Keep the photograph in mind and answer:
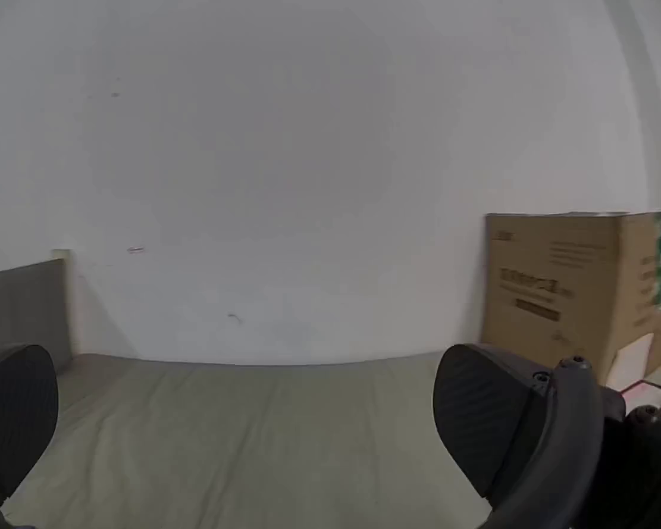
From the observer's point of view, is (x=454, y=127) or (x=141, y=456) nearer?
(x=141, y=456)

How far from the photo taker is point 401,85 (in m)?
1.092

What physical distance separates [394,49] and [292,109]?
1.513 feet

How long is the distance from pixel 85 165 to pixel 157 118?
31.0 cm

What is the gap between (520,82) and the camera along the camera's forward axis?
120.2 cm

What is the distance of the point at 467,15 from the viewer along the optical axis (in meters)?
1.107

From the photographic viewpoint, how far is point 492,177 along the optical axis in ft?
4.021

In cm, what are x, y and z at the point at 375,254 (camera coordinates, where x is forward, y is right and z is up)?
(116.1, 15.4, 3.1)

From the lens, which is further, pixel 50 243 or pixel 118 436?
pixel 50 243

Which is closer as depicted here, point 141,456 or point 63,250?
point 141,456

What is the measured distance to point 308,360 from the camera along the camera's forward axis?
3.831 ft

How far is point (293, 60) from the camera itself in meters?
0.996

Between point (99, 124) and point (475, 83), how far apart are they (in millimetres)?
1431

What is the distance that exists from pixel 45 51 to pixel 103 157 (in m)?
0.542

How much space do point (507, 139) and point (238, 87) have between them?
41.92 inches

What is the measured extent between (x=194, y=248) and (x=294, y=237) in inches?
12.87

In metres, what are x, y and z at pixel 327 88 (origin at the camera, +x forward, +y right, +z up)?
(1.038, 0.010, 0.583)

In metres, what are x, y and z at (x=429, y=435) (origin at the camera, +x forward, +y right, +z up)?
(0.758, 0.255, -0.417)

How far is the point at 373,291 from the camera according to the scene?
3.872 feet

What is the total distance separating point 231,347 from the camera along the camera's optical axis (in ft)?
3.625

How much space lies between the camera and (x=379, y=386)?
1024mm
